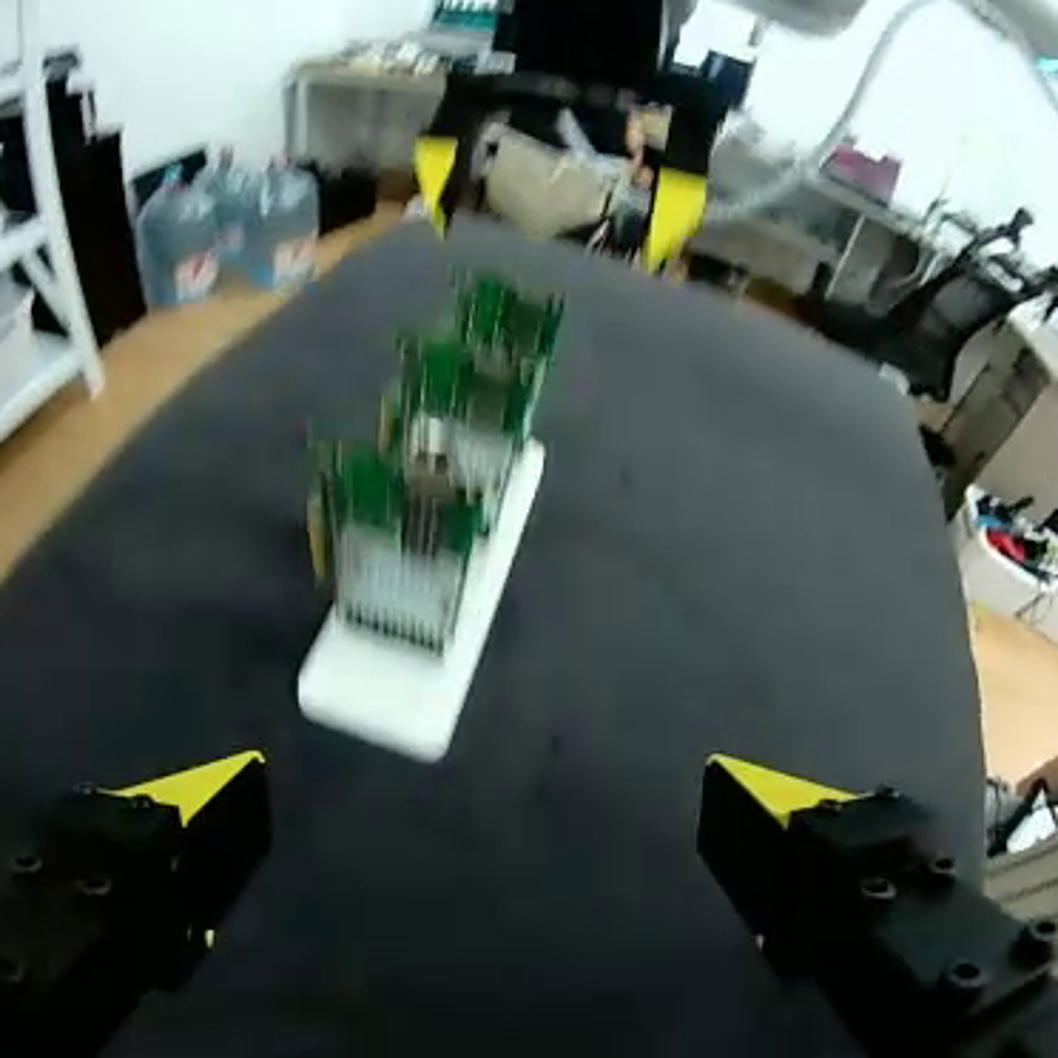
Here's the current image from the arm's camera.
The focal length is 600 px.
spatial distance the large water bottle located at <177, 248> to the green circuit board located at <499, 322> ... 1.840 meters.
